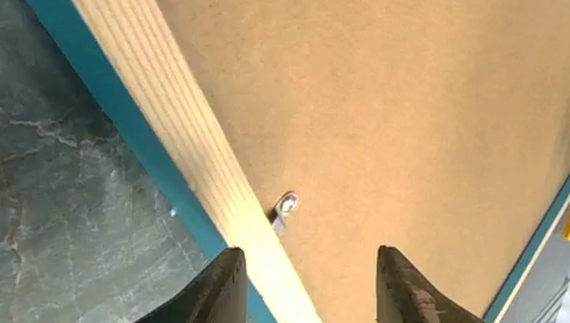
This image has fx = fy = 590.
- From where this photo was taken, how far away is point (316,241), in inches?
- About 8.6 in.
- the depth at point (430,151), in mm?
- I'd say 273 mm.
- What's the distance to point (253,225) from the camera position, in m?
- It's 0.182 m away.
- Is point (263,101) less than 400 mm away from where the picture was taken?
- yes
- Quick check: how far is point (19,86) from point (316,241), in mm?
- My estimate is 126 mm.
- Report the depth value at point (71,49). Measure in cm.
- Somewhere near 12.5 cm.
